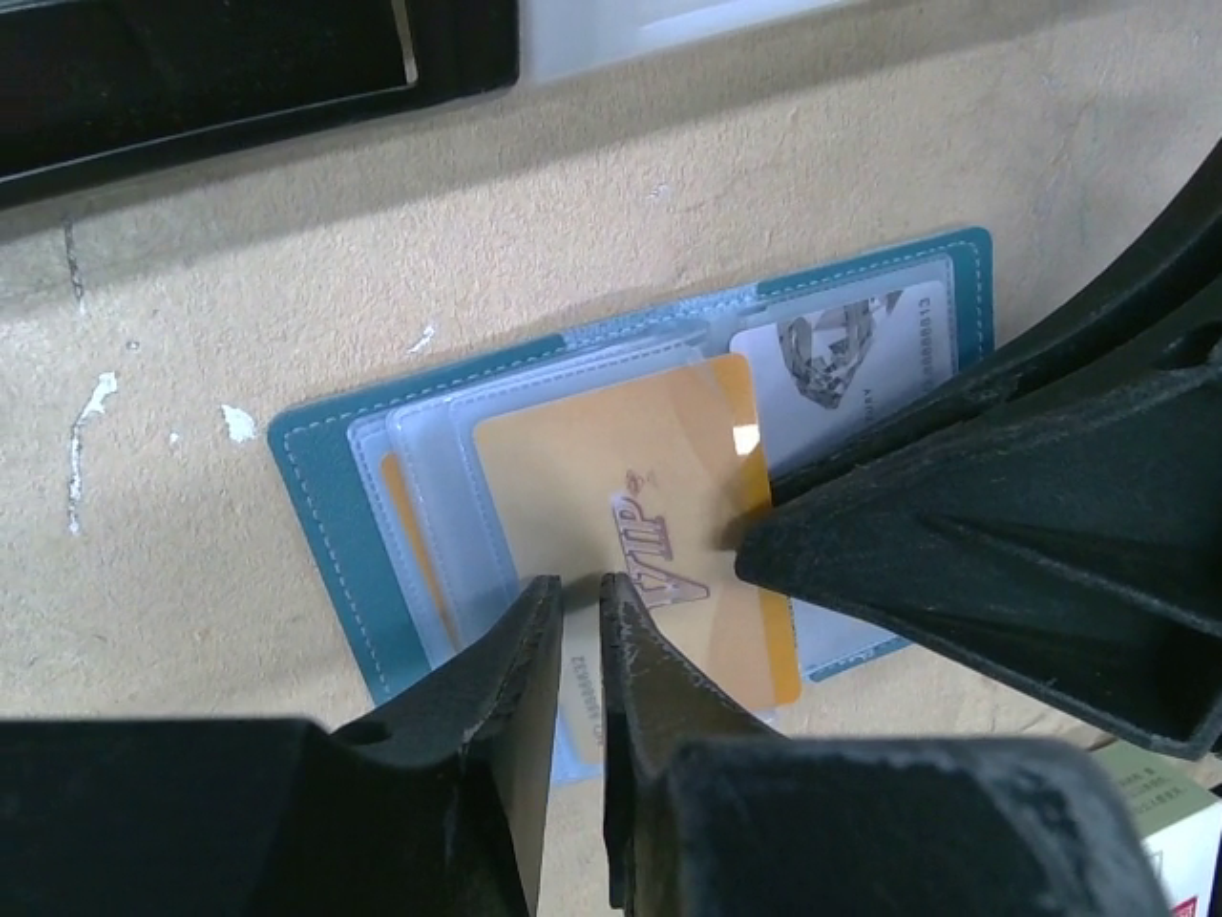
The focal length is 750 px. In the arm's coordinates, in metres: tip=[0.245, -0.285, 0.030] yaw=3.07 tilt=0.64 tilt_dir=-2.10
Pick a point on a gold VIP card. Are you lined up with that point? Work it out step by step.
Gold VIP card: at (638, 476)
Where the gripper would land if lowered straight down: (572, 579)
Offset right in the picture ~ 0.014 m
Offset up in the picture ~ 0.021 m
Picture right, in the arm's axes = (cos(yaw), sin(yaw)) = (cos(3.07), sin(3.07)) = (-0.997, 0.072)
Picture up, in the arm's axes = (-sin(yaw), cos(yaw)) = (-0.072, -0.997)
Move = offset right * picture right + offset up * picture up = 0.014 * (-0.997, 0.072) + 0.021 * (-0.072, -0.997) = (-0.015, -0.020) m
New position = tip + move = (0.245, -0.285) + (-0.015, -0.020) = (0.230, -0.305) m
Distance to move = sqrt((-0.015)**2 + (-0.020)**2) = 0.025 m
Lined up (within 0.02 m)? 0.025 >= 0.02, so no
